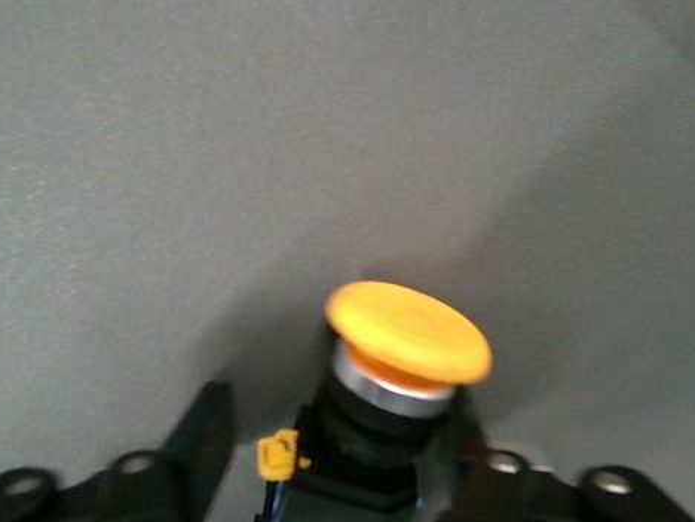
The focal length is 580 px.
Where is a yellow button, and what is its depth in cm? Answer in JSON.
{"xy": [407, 330], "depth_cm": 13.1}
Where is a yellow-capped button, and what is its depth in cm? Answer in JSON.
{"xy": [275, 449], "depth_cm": 13.1}
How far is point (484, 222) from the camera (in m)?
0.152
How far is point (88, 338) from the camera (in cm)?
14.9
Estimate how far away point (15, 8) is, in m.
0.134
